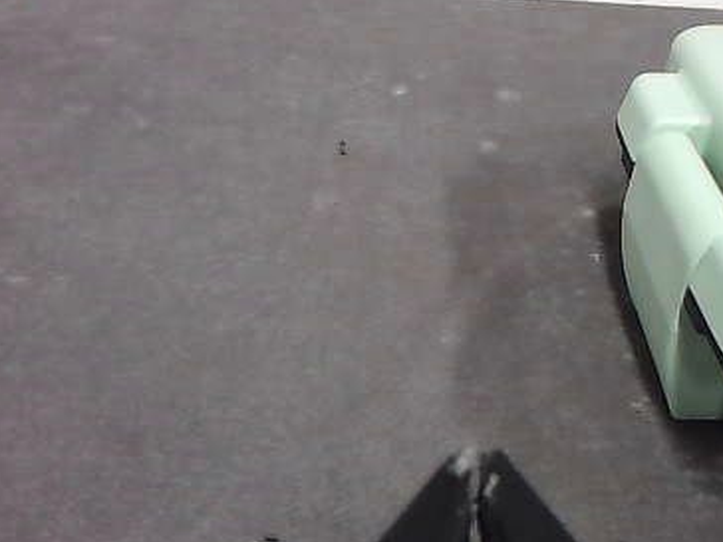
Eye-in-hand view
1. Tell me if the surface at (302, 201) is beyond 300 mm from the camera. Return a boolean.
True
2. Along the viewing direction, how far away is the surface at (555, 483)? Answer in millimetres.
That's 273 mm.
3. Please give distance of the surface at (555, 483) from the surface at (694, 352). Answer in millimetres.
It's about 60 mm.
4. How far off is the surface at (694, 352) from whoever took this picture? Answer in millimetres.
Estimated at 272 mm.
